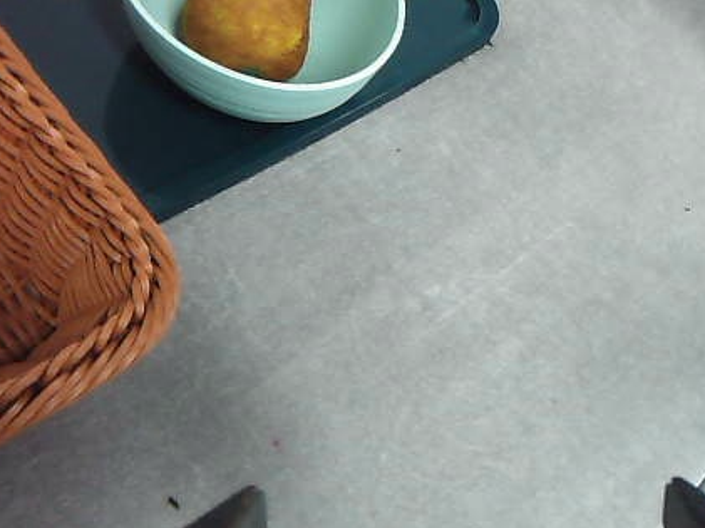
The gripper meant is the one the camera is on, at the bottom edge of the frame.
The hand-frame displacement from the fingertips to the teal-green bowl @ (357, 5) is 53 mm left, 84 mm up and 281 mm forward.
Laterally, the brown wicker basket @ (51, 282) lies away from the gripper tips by 153 mm left.
